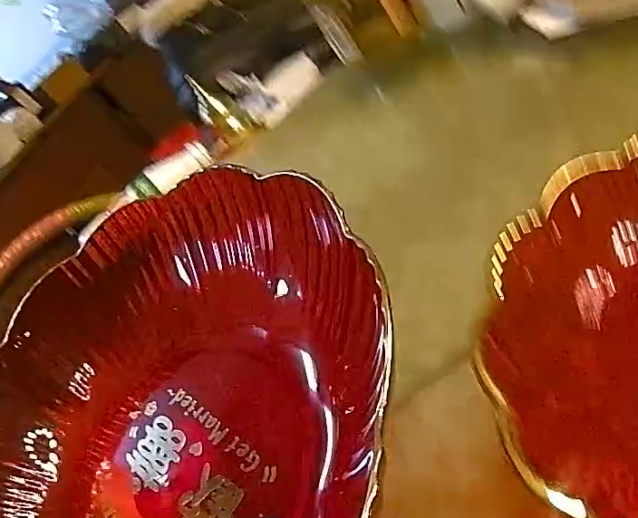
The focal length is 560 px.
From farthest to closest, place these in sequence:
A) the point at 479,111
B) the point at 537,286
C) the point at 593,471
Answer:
the point at 479,111 → the point at 537,286 → the point at 593,471

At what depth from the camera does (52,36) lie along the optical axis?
4.177ft

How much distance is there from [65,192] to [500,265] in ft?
3.85

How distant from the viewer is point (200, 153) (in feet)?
1.65

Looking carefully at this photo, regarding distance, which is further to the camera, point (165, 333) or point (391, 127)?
point (391, 127)

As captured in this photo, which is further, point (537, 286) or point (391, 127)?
point (391, 127)

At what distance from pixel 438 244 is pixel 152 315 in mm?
154

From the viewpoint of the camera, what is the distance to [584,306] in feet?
0.55

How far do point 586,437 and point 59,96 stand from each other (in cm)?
133.1

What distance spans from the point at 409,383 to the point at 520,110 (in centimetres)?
20.2

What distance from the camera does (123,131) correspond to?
1281mm

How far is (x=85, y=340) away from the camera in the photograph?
21.4 cm

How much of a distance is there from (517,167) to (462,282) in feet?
0.28

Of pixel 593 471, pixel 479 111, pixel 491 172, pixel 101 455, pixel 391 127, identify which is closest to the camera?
pixel 593 471

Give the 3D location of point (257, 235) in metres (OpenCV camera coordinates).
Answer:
(-0.020, -0.008, 0.186)

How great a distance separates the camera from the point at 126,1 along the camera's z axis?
1472 mm

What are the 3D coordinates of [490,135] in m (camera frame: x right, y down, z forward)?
(0.105, -0.081, 0.333)

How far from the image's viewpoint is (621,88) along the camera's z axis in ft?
0.98

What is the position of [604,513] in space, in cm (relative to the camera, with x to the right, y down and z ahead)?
(6.8, 5.6, 10.8)

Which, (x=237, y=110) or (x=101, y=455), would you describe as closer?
(x=101, y=455)

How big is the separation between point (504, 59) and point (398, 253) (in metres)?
0.19

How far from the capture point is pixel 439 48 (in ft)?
1.45

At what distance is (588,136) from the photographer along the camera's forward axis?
0.29 meters
